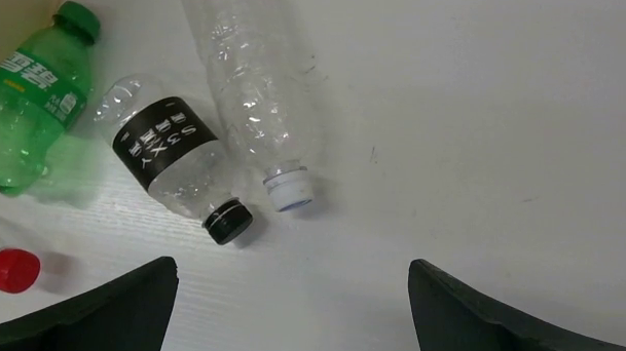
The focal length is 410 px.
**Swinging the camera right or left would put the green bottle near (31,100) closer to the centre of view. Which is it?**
left

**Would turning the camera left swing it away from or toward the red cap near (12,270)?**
toward

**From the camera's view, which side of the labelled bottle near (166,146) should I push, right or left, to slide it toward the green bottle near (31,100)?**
right

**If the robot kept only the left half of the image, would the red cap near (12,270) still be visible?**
yes

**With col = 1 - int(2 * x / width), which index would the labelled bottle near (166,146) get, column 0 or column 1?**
column 1

